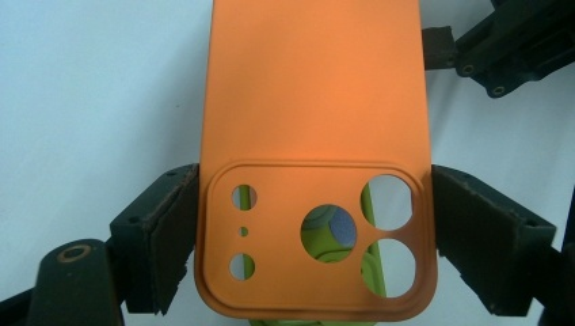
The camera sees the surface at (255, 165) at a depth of 9.0 cm.
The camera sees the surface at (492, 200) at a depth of 7.0 cm.
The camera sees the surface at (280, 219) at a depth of 8.8 cm.
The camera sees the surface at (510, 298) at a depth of 6.7 cm.
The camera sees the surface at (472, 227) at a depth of 7.5 cm.
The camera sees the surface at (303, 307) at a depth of 8.5 cm.
